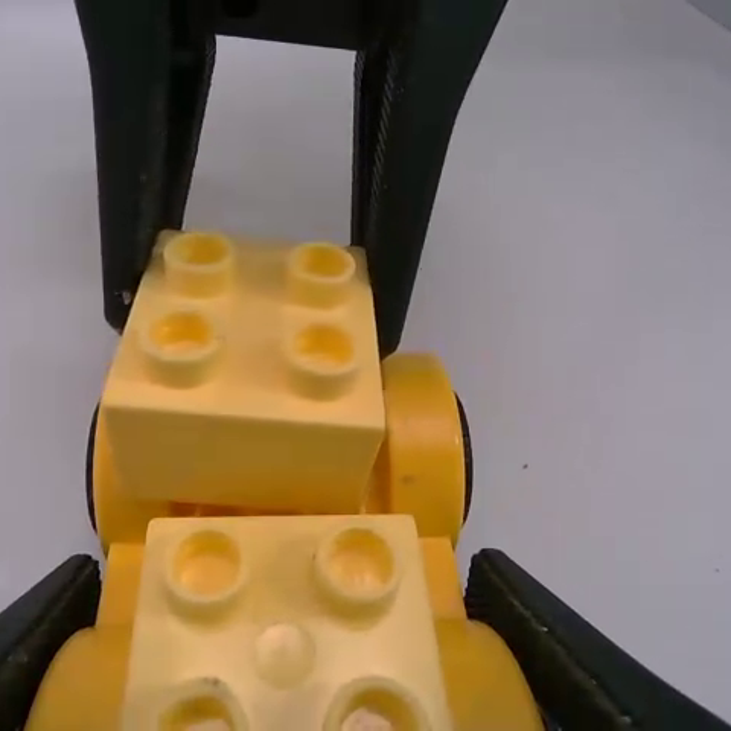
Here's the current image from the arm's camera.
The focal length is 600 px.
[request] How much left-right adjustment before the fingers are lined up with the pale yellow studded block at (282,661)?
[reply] left: 0.1 cm
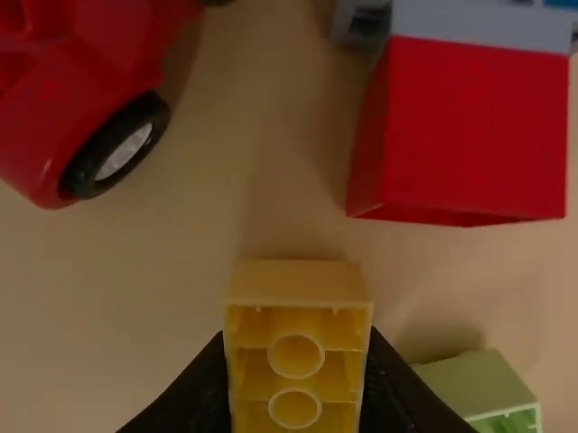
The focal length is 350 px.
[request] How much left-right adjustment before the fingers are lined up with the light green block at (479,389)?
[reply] right: 4.6 cm
